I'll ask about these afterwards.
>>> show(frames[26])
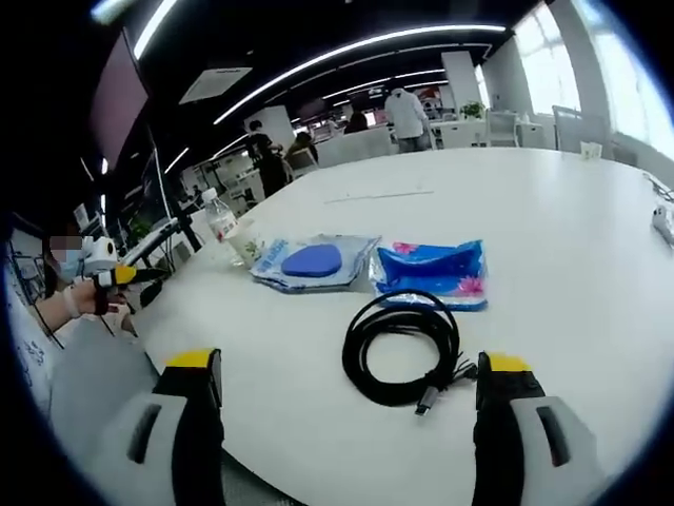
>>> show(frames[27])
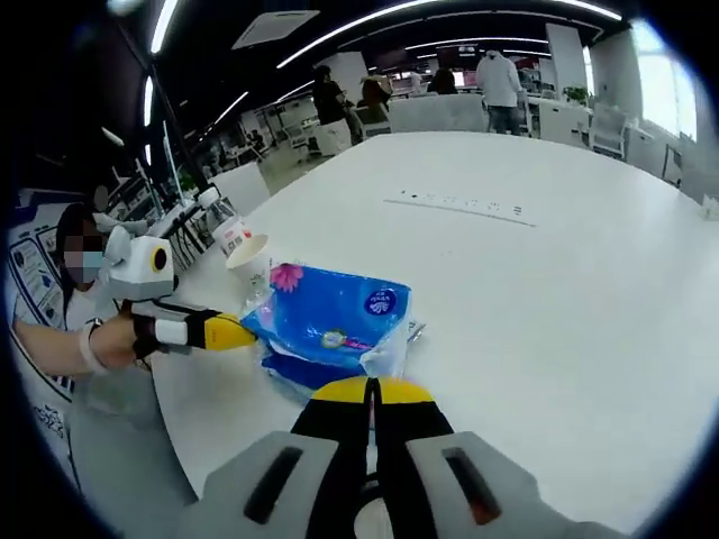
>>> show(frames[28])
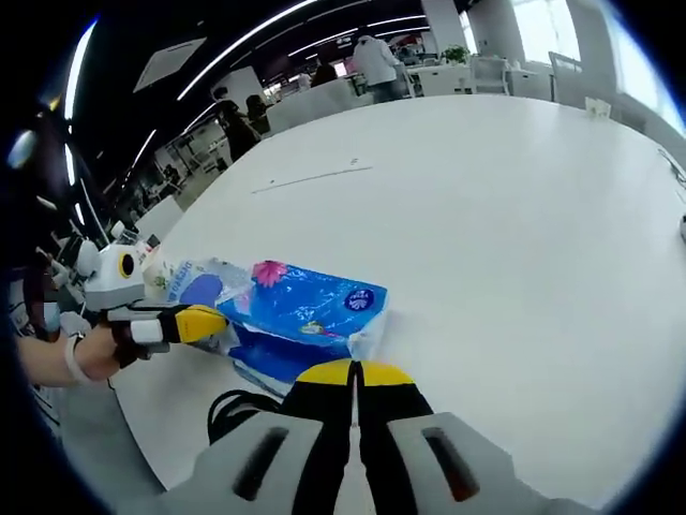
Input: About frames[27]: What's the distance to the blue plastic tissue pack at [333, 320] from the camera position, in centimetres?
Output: about 16.6 centimetres
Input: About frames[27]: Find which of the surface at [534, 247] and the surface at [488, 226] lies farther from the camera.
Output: the surface at [488, 226]
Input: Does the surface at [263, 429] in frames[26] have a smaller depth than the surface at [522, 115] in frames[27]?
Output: yes
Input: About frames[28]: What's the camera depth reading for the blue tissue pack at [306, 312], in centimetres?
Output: about 16.1 centimetres
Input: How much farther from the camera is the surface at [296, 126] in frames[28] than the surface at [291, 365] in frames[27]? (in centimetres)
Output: 78.4 centimetres
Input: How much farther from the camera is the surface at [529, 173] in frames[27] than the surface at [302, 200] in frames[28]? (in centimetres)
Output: 6.0 centimetres
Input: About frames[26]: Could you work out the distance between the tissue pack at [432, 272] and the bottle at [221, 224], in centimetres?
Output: about 39.3 centimetres
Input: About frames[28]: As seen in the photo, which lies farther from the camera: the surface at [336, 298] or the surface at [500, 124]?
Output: the surface at [500, 124]
